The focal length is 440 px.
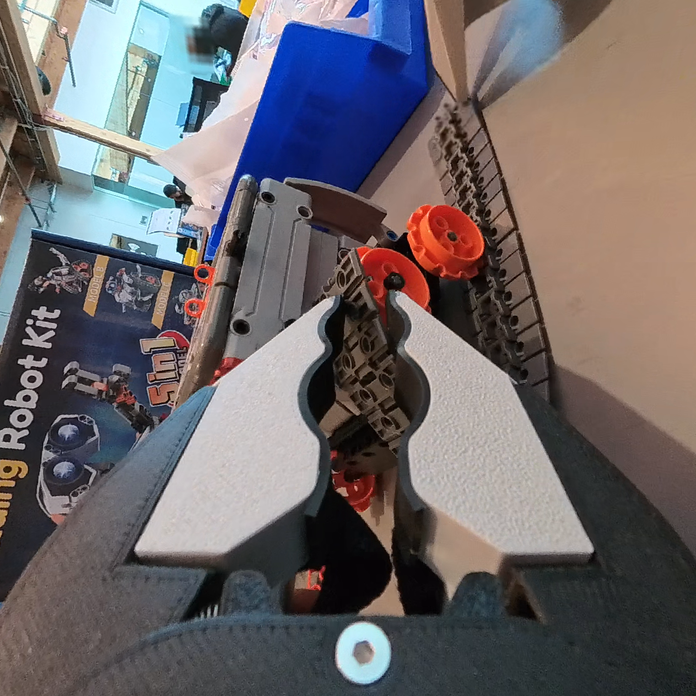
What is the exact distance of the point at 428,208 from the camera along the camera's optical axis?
7.68 inches

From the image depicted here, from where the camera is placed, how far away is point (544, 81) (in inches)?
7.80

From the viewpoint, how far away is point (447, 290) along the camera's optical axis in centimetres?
20.8

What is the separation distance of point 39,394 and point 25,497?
7.2cm

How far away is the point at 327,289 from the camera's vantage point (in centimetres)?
16.4

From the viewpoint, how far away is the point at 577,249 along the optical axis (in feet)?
0.536

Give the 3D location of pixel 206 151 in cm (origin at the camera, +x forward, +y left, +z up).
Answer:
(35.8, 11.1, 15.8)

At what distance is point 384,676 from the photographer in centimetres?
4.8

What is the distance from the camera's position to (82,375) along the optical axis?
340 millimetres

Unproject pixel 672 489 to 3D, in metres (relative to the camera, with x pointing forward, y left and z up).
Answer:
(0.118, -0.090, -0.038)

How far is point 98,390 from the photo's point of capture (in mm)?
342

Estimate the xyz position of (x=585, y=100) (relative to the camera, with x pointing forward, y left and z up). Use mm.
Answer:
(173, -96, 101)

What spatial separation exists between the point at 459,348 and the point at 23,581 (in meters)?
0.088

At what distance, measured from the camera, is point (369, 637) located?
52mm
